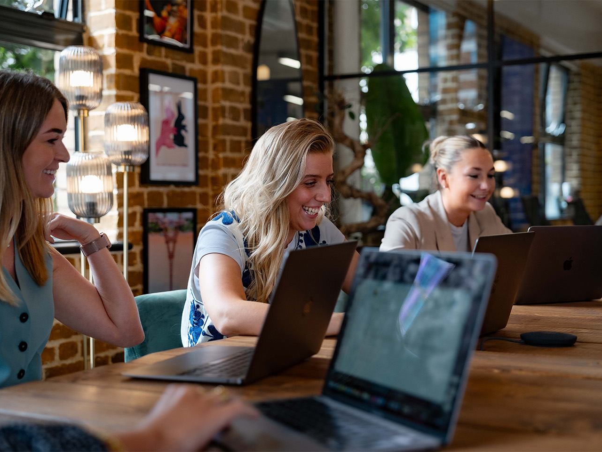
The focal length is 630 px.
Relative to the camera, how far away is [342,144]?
5239mm

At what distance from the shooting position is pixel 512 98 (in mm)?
4884

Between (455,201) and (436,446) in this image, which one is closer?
(436,446)

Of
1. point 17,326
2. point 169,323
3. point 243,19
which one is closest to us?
point 17,326

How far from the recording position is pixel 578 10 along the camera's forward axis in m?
4.74

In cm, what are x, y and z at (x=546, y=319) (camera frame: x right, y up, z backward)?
(73, -28, -189)

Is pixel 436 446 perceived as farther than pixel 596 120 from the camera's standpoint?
No

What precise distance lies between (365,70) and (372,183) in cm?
97

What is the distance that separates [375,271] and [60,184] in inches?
120

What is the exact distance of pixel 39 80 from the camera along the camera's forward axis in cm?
160

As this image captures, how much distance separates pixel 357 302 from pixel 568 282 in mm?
1498

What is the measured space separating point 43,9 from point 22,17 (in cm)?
20

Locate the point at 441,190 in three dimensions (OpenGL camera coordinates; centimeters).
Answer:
(70, 18, -316)

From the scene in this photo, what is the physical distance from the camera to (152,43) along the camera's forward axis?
3.90 meters

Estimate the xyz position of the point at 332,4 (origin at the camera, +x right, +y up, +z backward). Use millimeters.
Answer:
(269, 1911, -5449)

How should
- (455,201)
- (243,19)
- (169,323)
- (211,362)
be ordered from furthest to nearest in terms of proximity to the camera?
(243,19) → (455,201) → (169,323) → (211,362)

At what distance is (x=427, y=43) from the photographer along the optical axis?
514 cm

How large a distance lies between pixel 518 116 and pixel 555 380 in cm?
405

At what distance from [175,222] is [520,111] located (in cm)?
276

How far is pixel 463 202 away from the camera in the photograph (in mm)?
3030

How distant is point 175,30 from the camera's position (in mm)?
4066

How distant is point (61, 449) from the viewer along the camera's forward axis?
2.47 feet

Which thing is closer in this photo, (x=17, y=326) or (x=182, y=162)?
(x=17, y=326)
